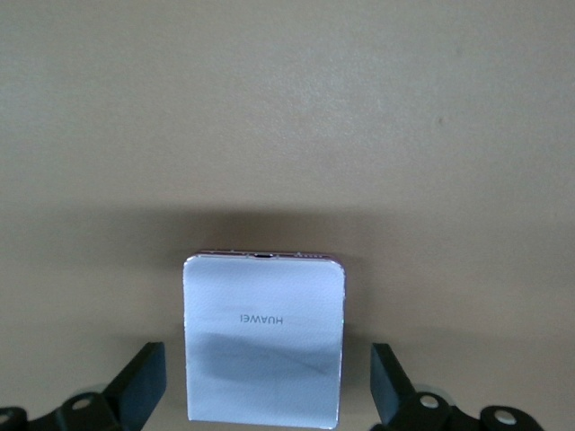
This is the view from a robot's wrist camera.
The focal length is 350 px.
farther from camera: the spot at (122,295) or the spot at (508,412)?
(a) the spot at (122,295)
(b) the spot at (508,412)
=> a
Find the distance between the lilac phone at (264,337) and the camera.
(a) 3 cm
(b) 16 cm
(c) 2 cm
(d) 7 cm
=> b
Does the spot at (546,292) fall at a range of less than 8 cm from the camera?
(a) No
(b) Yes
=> a
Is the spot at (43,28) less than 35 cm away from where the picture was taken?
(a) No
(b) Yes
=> b
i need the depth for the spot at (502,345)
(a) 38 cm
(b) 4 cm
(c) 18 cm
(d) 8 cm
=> c
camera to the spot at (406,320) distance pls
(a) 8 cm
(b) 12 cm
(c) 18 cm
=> c
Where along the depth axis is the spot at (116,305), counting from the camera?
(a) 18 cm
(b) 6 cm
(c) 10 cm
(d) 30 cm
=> a
